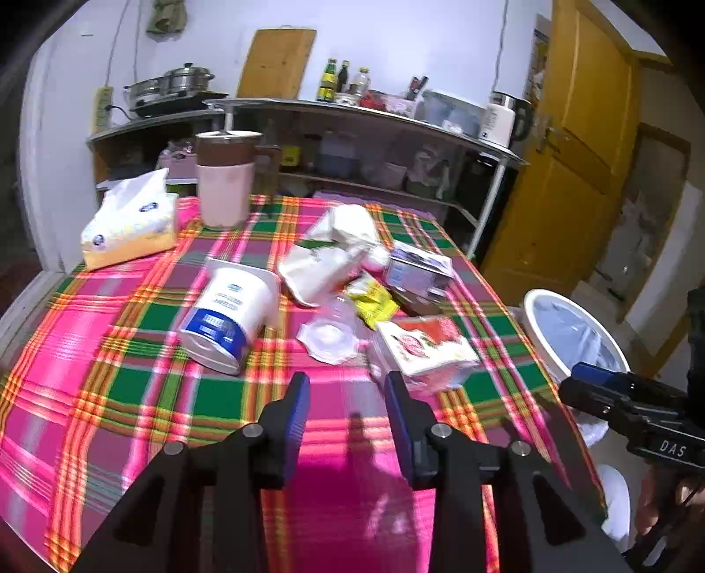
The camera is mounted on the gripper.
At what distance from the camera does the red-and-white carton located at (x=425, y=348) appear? It's 189 millimetres away.
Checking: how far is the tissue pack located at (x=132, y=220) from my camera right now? I'd say 230 millimetres.
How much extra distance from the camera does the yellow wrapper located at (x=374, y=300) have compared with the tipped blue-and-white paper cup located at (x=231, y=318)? 85 millimetres.
